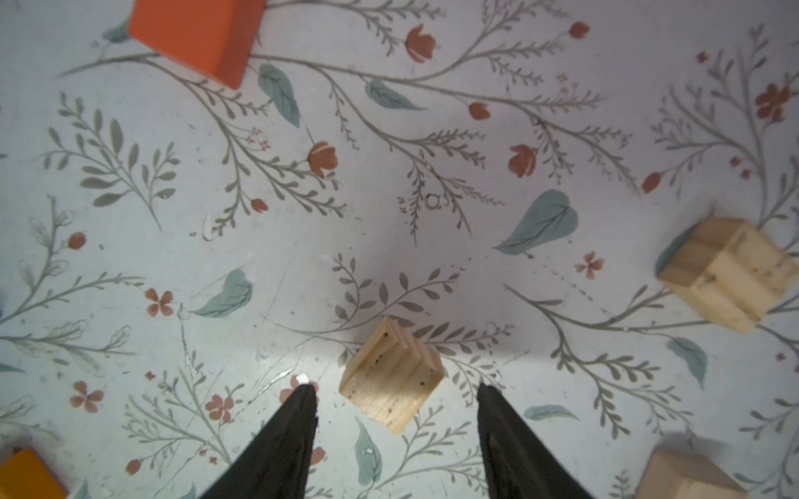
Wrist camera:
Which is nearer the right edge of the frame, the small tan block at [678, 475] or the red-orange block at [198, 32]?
the small tan block

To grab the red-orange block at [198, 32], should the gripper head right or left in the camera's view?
left

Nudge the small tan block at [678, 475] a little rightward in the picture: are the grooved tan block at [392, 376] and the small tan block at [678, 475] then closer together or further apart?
further apart

